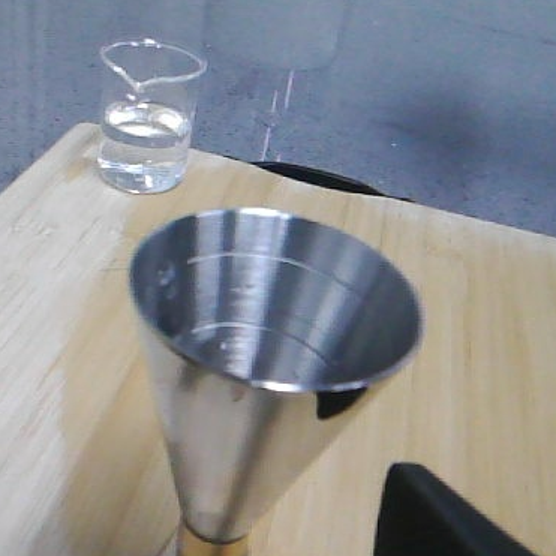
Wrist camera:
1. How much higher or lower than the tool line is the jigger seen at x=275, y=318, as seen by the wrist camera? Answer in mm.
Up: 19 mm.
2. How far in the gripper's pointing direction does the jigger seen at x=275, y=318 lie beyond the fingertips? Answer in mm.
33 mm.
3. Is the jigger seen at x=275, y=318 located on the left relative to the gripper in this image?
No.
